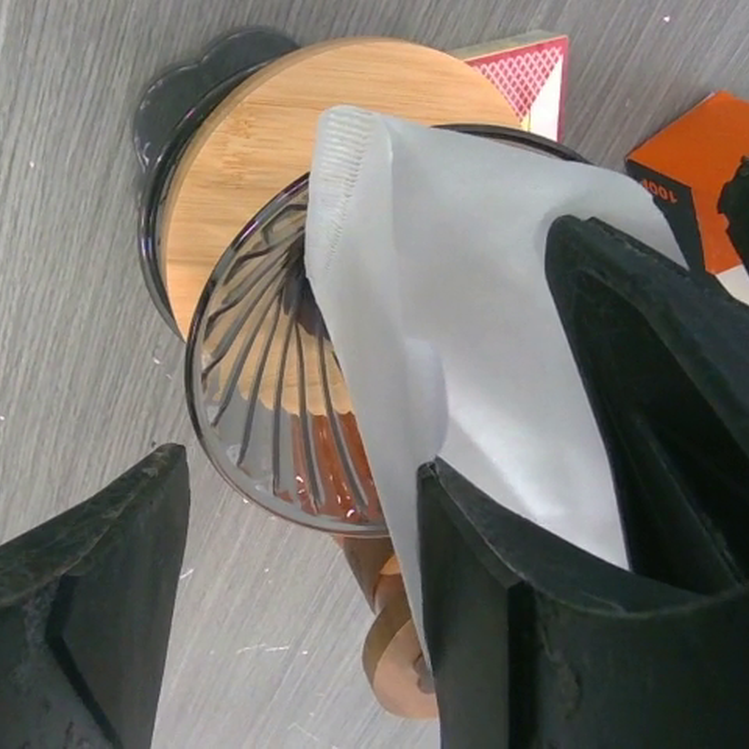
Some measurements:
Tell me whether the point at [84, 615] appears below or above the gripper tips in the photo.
below
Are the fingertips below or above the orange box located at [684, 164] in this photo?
below
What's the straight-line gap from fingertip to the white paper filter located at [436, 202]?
6.3 centimeters
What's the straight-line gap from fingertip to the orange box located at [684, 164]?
26.6 centimeters
